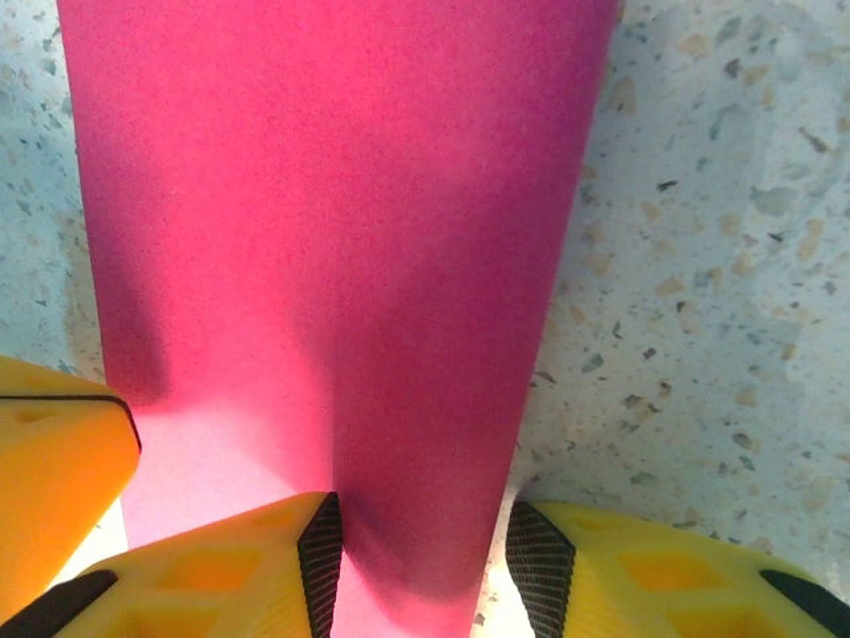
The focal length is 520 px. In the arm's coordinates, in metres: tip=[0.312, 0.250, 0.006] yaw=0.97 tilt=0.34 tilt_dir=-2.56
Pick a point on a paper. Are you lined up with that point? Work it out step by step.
Paper: pixel (332, 226)
Going straight down, the gripper lands at: (434, 517)
Error right in the picture ≈ -0.016 m
Error up in the picture ≈ 0.051 m
Picture right, in the arm's axes = (cos(yaw), sin(yaw)) = (cos(0.97), sin(0.97)) = (0.565, 0.825)
Picture up, in the arm's axes = (-sin(yaw), cos(yaw)) = (-0.825, 0.565)
Move = error right × picture right + error up × picture up = -0.016 × (0.565, 0.825) + 0.051 × (-0.825, 0.565) = (-0.051, 0.016) m
New position = tip + move = (0.312, 0.250) + (-0.051, 0.016) = (0.261, 0.266) m
Distance to move = √((-0.051)² + 0.016²) = 0.053 m
Lined up (within 0.02 m)? 0.053 ≥ 0.02, so no
